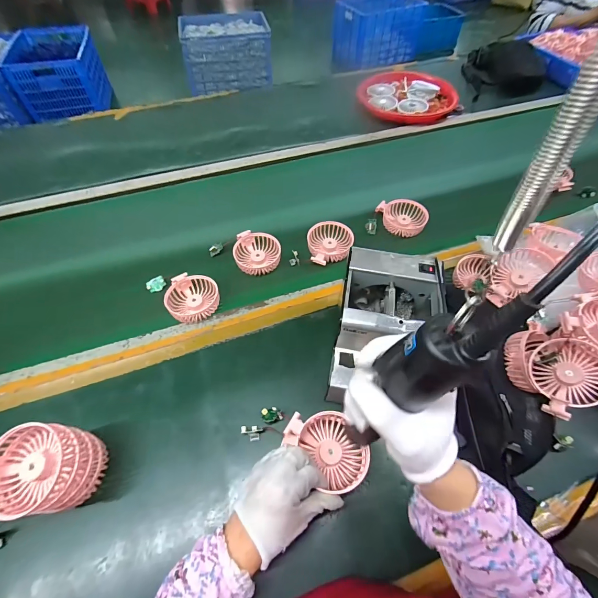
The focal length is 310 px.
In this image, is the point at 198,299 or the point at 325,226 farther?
the point at 325,226

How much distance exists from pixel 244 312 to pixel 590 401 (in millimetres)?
503

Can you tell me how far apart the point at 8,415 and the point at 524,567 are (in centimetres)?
63.7

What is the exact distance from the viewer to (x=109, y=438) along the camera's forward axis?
0.44 metres

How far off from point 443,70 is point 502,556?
128.4 cm

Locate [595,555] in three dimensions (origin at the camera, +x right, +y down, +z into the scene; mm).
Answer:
(776, 672, 823)

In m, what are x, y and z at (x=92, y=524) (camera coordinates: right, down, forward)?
(-0.254, 0.277, 0.386)

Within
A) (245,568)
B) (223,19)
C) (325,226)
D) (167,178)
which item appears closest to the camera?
(245,568)

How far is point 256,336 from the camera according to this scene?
20.26 inches

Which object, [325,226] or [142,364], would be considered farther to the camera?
[325,226]

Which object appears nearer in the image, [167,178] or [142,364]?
[142,364]

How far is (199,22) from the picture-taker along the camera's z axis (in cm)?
213.0

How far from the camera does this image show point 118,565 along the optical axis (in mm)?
362

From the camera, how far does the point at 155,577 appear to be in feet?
1.17

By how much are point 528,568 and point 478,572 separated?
3.8 cm

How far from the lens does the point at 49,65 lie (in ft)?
6.04

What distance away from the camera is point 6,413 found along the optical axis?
45.7cm

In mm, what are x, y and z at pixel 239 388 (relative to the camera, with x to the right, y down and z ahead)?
(-90, 135, 474)

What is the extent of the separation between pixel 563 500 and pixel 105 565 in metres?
0.56

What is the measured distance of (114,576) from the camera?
0.36 meters

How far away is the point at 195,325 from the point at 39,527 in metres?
0.31

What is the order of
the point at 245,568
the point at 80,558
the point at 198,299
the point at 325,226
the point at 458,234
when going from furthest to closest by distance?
the point at 458,234 > the point at 325,226 > the point at 198,299 > the point at 80,558 > the point at 245,568

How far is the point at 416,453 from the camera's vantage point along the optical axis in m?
0.22
